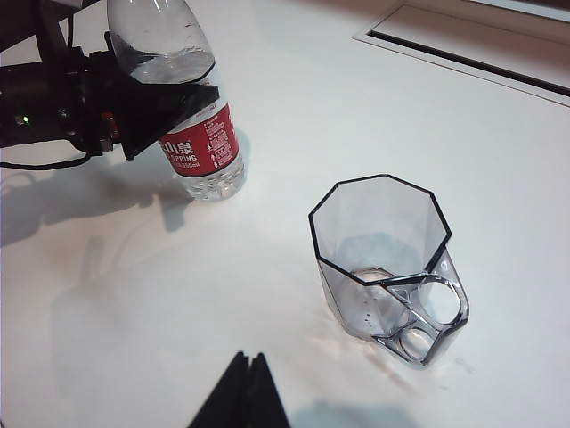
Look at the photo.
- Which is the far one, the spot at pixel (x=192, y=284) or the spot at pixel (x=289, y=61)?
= spot at pixel (x=289, y=61)
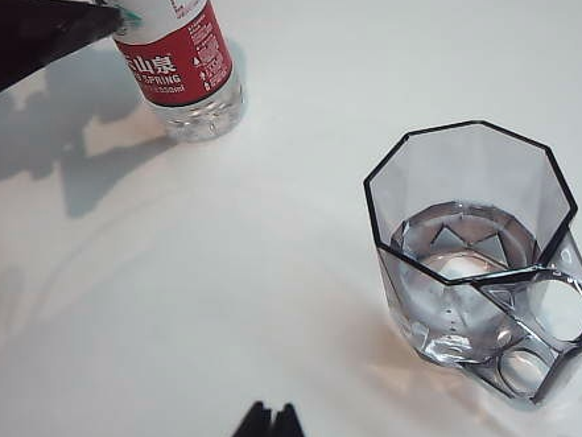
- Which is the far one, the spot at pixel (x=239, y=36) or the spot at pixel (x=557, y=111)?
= spot at pixel (x=239, y=36)
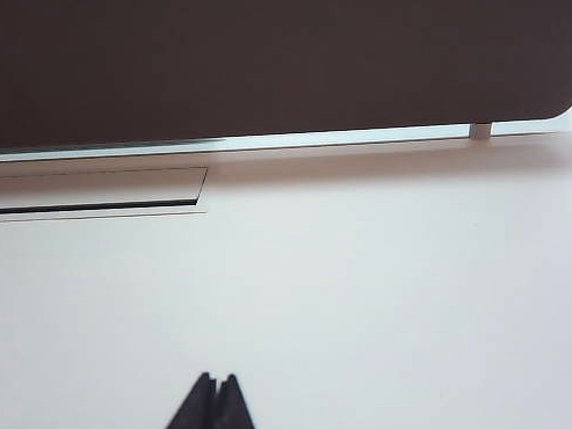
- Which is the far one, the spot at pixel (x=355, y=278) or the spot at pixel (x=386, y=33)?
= spot at pixel (x=386, y=33)
